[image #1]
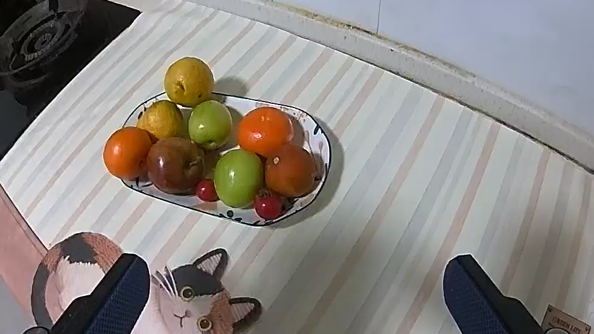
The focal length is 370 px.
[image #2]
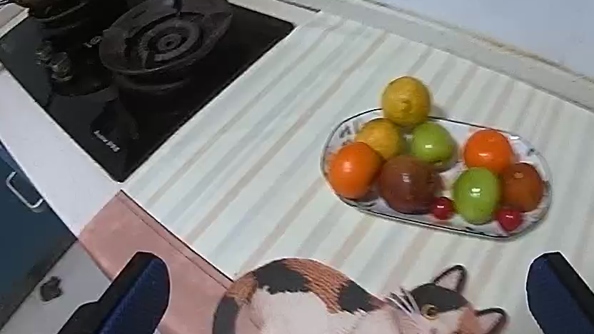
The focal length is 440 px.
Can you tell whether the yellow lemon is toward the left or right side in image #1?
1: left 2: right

1

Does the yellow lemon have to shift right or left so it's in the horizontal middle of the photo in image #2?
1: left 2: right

1

